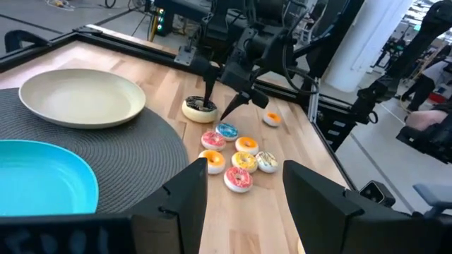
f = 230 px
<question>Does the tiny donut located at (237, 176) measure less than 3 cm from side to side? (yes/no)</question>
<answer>no</answer>
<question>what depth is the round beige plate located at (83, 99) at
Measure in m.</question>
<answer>Close to 0.424 m.</answer>
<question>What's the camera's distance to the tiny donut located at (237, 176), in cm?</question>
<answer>Roughly 36.7 cm.</answer>
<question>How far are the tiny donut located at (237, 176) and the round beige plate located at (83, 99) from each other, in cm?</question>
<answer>It comes to 31.9 cm.</answer>
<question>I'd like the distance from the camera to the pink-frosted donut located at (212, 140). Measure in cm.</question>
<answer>Estimated at 42.9 cm.</answer>
